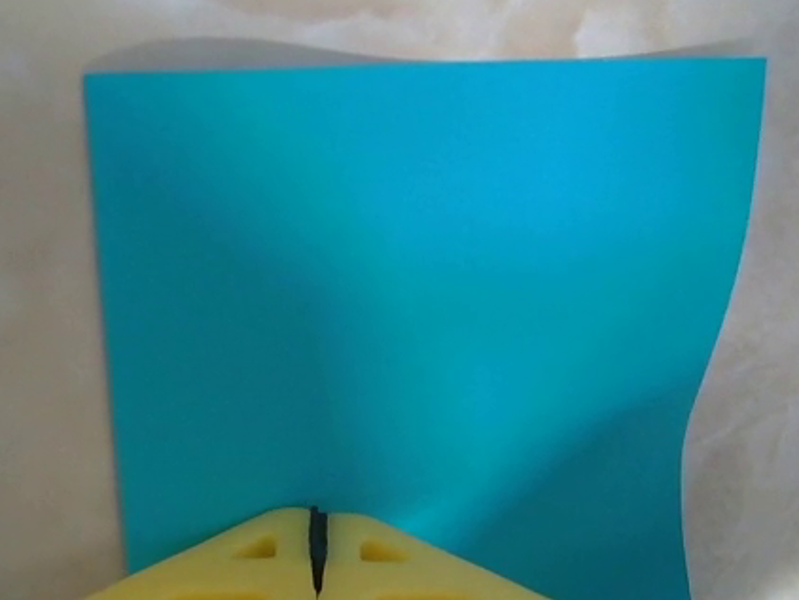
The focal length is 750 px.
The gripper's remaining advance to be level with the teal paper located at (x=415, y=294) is 1.3 cm.
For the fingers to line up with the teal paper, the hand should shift 1.2 cm to the right.
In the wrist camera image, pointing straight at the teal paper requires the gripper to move up.
